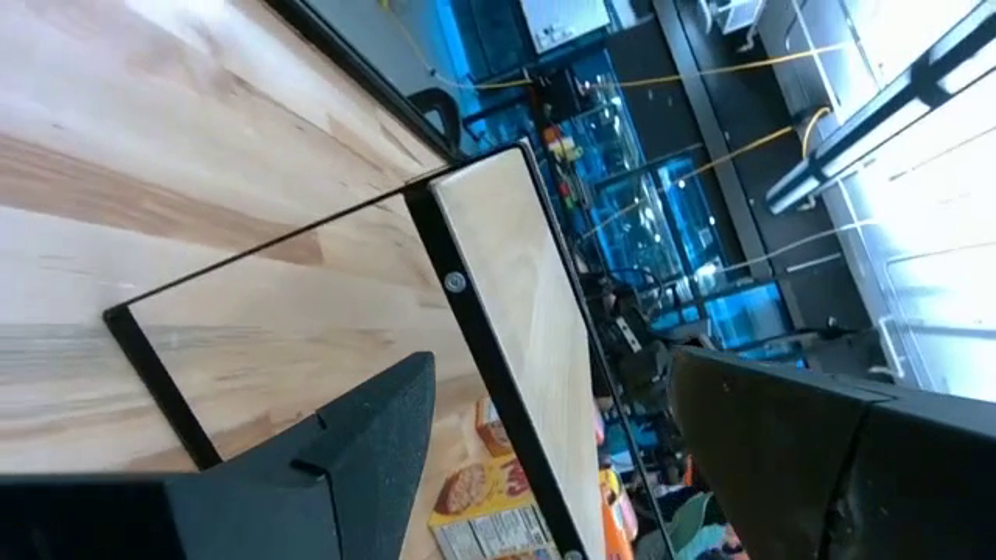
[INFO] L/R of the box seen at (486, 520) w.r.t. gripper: Left
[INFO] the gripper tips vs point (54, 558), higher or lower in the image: Higher
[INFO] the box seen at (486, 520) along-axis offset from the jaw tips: 18.2 centimeters
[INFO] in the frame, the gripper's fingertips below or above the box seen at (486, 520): Above
